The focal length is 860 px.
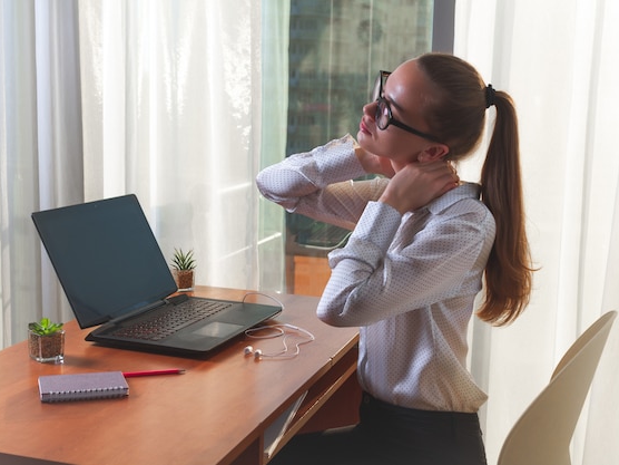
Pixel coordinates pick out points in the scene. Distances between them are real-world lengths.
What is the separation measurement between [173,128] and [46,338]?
1078 mm

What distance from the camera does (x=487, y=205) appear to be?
5.09ft

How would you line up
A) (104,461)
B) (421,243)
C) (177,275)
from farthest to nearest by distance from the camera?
(177,275), (421,243), (104,461)

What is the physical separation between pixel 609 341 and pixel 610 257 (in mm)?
209

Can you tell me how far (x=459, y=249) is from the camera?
4.67ft

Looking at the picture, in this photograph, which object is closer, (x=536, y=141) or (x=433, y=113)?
(x=433, y=113)

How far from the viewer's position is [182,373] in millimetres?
1484

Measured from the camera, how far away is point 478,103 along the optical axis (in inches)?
58.7

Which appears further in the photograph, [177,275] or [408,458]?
[177,275]

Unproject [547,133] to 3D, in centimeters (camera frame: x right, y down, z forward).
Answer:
(59, -24, 212)

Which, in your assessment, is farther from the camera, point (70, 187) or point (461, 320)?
point (70, 187)

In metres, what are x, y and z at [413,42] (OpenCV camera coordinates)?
(0.28, -0.52, 2.35)

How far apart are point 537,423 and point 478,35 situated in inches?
49.4

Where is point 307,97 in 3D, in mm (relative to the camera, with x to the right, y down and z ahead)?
(-5, -383, 2445)

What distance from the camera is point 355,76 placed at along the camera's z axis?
2398 millimetres

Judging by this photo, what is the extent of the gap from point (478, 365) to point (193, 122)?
1043 millimetres

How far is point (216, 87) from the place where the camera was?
2.43 metres

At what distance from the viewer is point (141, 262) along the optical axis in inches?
71.5

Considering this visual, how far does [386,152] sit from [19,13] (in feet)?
4.88

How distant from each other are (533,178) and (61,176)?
4.48 ft

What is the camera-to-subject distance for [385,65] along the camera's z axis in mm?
2369

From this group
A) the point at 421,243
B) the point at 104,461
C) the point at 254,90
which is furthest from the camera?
the point at 254,90

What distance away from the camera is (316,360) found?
157cm
